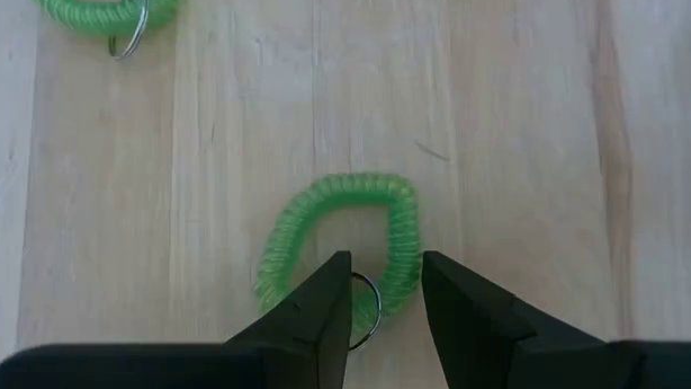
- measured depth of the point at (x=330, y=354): 6.8 cm
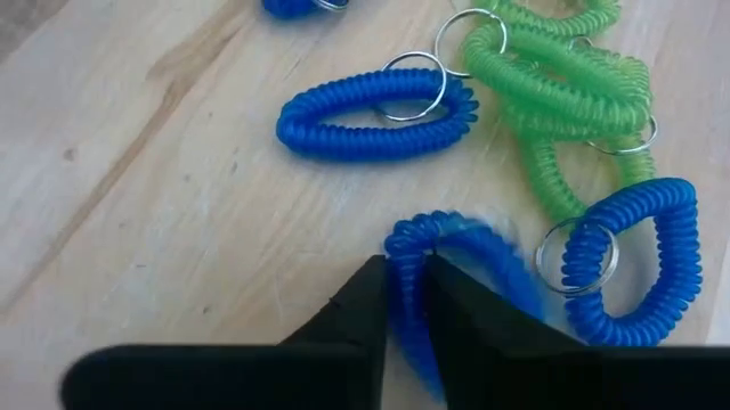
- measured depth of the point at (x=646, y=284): 10.7 cm
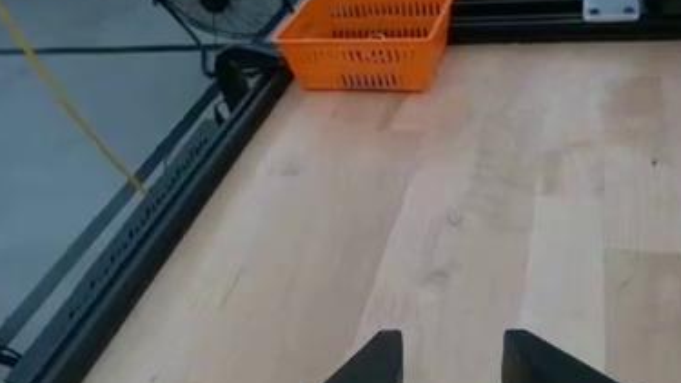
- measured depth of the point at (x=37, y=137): 263.8 cm
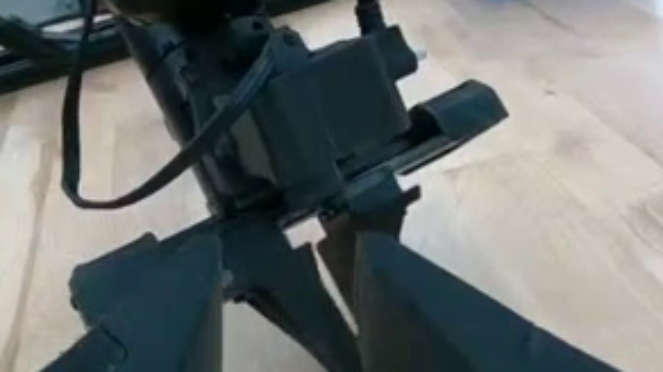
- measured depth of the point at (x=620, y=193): 37.2 cm
